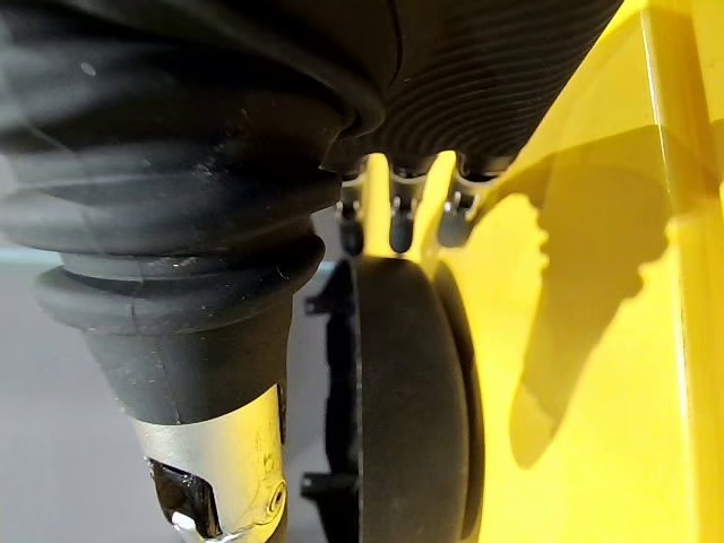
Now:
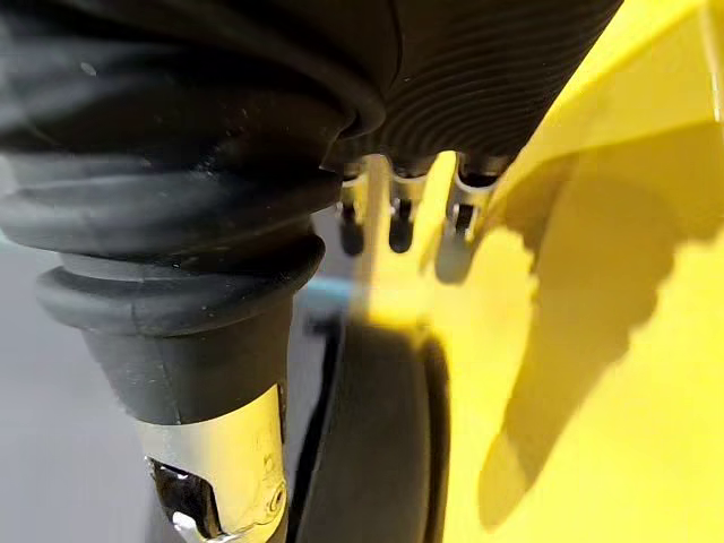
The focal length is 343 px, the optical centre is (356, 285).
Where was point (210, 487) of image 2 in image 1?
on the gripper
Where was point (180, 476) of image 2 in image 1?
on the gripper
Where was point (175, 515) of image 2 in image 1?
on the gripper
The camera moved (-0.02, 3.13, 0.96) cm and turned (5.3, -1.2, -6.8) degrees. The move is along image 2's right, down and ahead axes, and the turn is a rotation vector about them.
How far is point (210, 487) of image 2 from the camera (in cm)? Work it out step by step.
In image 1: it moves with the camera, so can't triangulate
Estimated depth ≈ 7.5 cm
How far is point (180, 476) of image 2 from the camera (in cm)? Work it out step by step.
In image 1: it moves with the camera, so can't triangulate
Estimated depth ≈ 7.3 cm
